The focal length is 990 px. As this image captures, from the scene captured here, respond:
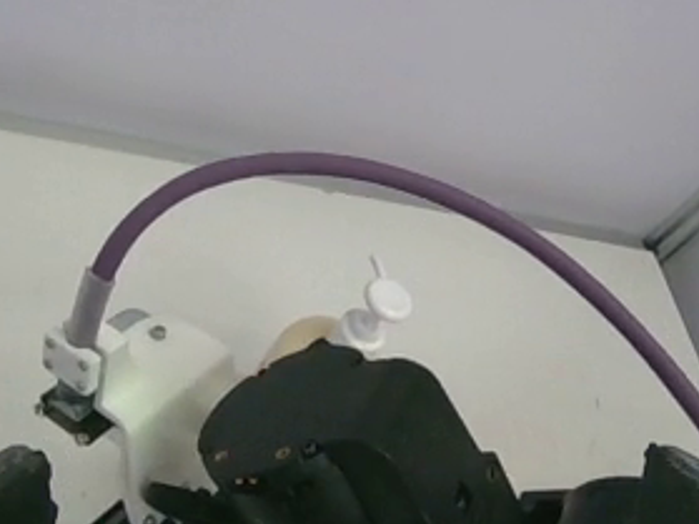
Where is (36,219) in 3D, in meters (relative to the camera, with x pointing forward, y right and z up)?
(0.731, -0.232, 0.031)

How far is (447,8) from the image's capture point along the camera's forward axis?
2.603ft

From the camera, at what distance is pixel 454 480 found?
27.3cm

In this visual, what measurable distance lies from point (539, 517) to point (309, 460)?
0.088 meters

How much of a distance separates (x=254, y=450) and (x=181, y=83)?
58.0 cm

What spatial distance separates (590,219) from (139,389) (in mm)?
803

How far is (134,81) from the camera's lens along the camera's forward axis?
2.591 feet

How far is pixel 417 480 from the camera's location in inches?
10.16

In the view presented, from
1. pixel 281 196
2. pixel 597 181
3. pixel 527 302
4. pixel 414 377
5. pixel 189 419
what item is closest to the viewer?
pixel 414 377

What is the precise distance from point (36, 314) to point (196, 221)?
0.554 ft

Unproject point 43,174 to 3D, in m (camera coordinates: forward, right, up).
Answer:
(0.761, -0.235, 0.066)

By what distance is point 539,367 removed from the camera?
2.902 feet

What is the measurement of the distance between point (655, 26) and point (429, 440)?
677mm

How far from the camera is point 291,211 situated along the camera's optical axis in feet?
2.823

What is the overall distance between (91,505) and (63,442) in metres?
0.047

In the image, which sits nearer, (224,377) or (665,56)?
(224,377)

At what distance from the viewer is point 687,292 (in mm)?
1082

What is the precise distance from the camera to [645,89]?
91.2cm

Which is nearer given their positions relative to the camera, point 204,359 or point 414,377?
point 414,377

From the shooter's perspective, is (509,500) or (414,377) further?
(509,500)

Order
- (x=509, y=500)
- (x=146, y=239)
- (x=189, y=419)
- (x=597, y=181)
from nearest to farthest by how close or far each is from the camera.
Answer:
(x=509, y=500) → (x=189, y=419) → (x=146, y=239) → (x=597, y=181)

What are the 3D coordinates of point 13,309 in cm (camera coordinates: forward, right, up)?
(67.4, -23.1, -3.3)

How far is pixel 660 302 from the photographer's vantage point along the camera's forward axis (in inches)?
40.77
